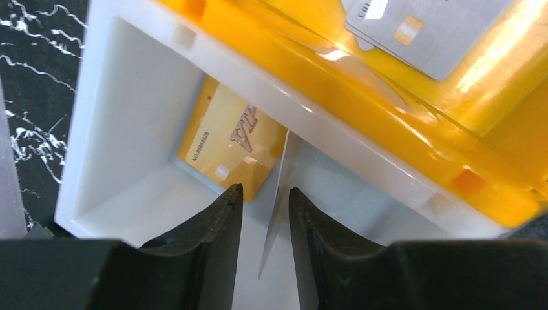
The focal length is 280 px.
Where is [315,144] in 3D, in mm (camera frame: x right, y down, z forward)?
(14, -4, 83)

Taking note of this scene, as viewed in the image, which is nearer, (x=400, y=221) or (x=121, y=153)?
(x=121, y=153)

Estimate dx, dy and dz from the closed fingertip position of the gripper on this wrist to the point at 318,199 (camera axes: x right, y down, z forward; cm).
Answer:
(3.4, 0.8, 2.7)

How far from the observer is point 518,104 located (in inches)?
4.84

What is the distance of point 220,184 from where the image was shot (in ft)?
0.623

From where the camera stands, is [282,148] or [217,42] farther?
[282,148]

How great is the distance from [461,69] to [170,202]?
6.62 inches

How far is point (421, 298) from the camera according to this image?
0.031 meters

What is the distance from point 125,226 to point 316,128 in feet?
0.384

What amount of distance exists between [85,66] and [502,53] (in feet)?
0.547

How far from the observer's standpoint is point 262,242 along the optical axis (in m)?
0.181

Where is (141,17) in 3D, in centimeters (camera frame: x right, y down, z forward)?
(-3.9, -4.3, 8.5)

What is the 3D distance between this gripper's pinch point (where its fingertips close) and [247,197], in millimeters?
41

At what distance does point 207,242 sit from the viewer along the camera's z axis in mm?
75

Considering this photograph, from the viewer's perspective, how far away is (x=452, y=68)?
12.5 centimetres

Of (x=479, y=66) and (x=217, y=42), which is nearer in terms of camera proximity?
(x=217, y=42)

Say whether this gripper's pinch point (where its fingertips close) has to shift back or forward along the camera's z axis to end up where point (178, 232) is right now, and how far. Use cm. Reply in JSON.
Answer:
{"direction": "back", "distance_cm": 6.6}

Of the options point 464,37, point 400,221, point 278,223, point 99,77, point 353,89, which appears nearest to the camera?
point 353,89

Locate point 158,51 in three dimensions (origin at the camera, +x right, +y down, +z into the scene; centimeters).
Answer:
(-4.7, -4.4, 11.7)

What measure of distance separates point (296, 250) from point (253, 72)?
0.080 meters

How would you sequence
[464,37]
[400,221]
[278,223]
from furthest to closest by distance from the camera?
1. [278,223]
2. [400,221]
3. [464,37]

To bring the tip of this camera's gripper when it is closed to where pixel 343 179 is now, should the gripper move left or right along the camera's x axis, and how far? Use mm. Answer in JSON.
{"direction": "right", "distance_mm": 47}

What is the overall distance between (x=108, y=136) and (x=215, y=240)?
0.074 meters

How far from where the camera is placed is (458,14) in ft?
0.385

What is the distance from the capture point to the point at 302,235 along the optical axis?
10.3cm

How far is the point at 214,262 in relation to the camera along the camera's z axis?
0.269ft

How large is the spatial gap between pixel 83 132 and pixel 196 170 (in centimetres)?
8.8
